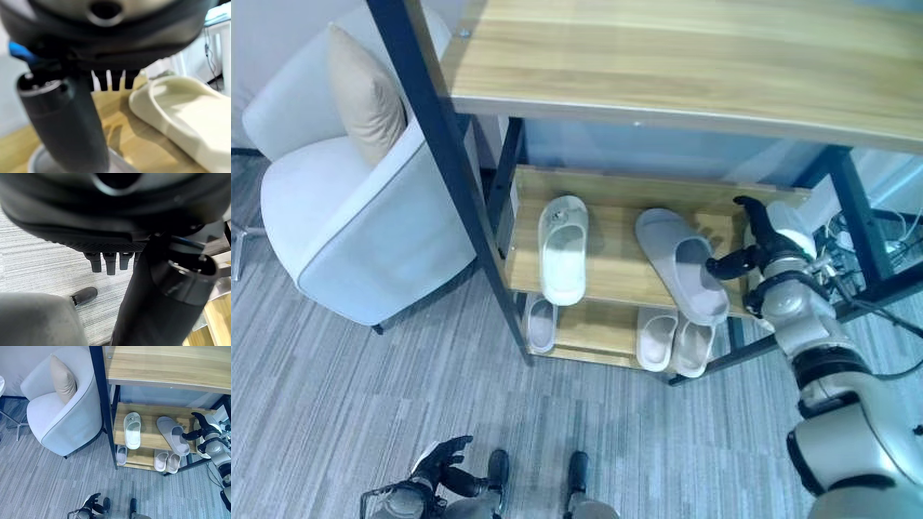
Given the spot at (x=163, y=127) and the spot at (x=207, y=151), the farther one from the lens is the spot at (x=163, y=127).
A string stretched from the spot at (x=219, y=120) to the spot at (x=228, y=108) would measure 23 millimeters.
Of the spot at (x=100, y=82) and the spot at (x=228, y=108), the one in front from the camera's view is the spot at (x=100, y=82).
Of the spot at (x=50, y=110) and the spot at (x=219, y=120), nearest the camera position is the spot at (x=50, y=110).
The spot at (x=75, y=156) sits 73 millimeters from the camera.
